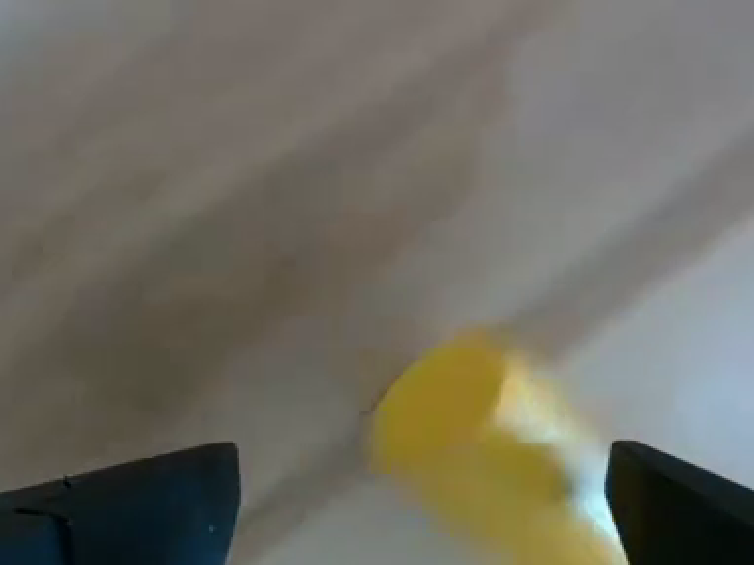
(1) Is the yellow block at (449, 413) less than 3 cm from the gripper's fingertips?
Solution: yes
